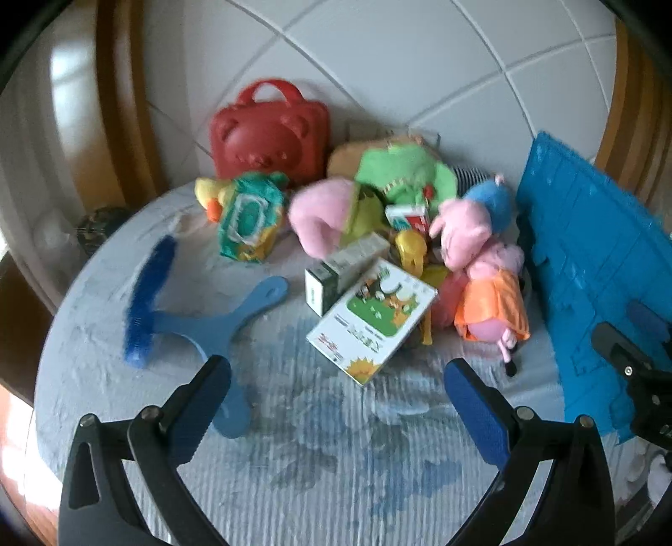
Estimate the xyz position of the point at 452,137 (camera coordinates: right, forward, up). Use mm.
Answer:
(329, 585, 414)

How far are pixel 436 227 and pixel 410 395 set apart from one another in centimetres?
24.3

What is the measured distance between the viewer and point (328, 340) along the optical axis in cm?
33.5

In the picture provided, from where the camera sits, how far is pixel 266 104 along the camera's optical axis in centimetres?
47.4

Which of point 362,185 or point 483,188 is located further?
point 362,185

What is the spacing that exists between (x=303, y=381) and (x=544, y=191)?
0.549 m

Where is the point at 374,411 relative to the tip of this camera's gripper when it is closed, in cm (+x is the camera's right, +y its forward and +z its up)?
(4.9, 15.9, -12.3)

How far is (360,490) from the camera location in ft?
0.728

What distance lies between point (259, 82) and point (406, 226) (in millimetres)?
478

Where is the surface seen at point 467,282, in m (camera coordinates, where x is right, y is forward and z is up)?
(0.218, 0.386, 0.003)

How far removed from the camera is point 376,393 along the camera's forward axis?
30.5 cm

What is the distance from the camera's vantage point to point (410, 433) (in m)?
0.269

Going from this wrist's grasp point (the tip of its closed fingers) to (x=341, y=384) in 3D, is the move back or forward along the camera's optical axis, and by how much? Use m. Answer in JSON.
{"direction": "forward", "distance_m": 0.184}

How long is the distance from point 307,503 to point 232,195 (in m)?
0.504

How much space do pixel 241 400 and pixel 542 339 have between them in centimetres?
50.6

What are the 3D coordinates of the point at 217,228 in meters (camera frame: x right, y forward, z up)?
(-0.259, 0.520, 0.123)

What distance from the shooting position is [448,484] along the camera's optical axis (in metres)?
0.219

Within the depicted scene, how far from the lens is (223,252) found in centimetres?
42.9

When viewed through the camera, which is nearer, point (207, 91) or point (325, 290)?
point (325, 290)

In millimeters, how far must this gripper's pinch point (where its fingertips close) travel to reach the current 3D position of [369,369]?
187

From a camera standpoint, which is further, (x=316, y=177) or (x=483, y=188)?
(x=316, y=177)

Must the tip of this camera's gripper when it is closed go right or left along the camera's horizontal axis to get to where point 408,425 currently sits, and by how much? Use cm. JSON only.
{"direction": "right", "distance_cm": 9.2}

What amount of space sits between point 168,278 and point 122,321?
12.5 cm

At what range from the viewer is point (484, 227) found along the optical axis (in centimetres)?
31.2

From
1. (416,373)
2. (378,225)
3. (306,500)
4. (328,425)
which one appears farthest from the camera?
(378,225)

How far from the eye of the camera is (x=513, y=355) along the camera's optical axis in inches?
13.31

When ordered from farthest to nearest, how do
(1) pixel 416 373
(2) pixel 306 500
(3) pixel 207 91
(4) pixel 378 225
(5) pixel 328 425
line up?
(3) pixel 207 91 → (4) pixel 378 225 → (1) pixel 416 373 → (5) pixel 328 425 → (2) pixel 306 500
